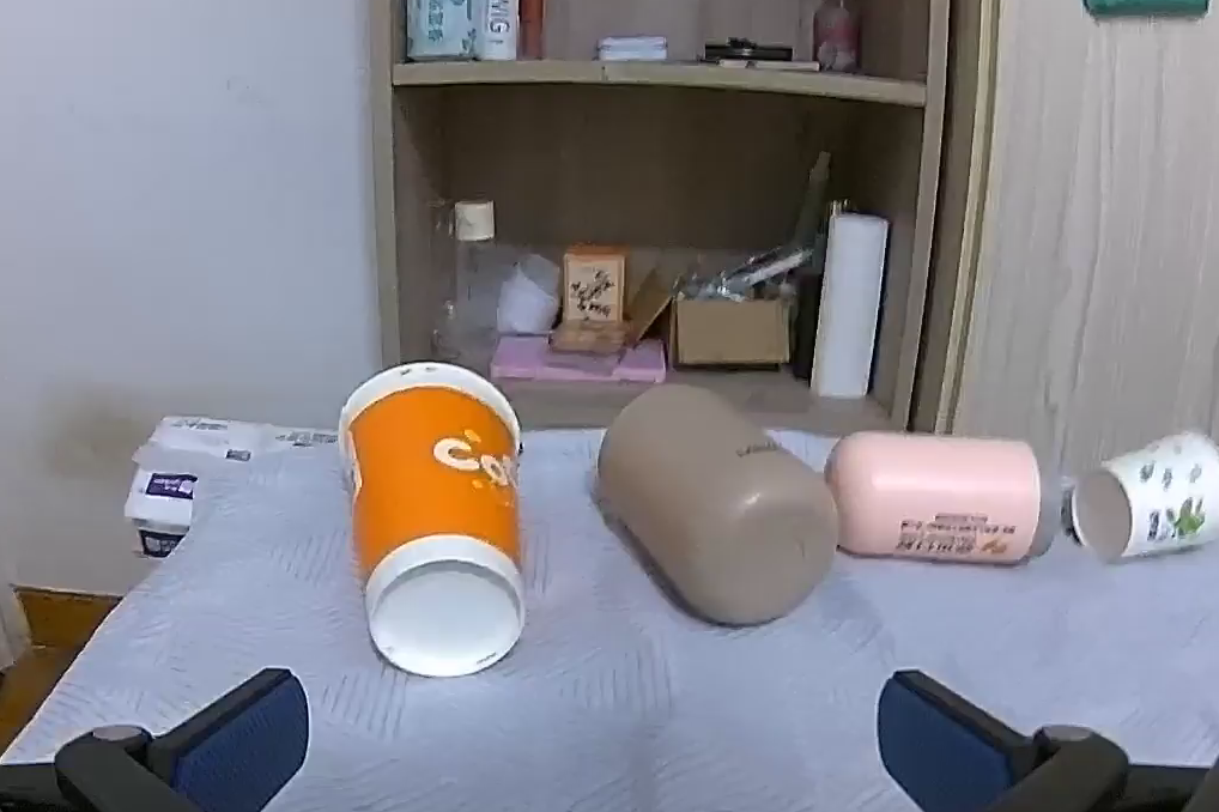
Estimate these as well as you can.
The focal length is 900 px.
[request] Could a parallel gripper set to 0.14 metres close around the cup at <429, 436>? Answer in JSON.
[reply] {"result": true}
